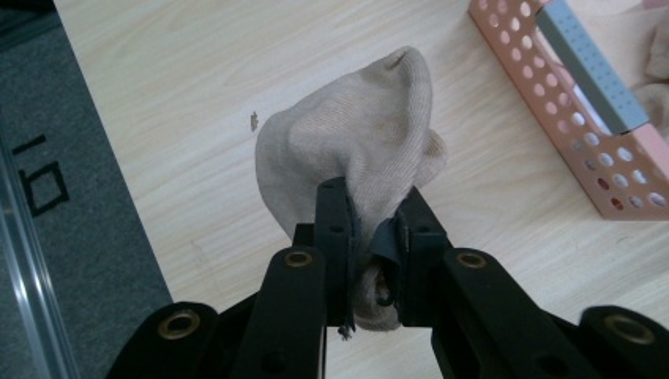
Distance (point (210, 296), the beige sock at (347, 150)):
189 mm
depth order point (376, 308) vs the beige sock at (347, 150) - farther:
the beige sock at (347, 150)
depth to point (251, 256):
255 mm
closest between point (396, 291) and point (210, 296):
point (396, 291)
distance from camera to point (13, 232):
948 mm
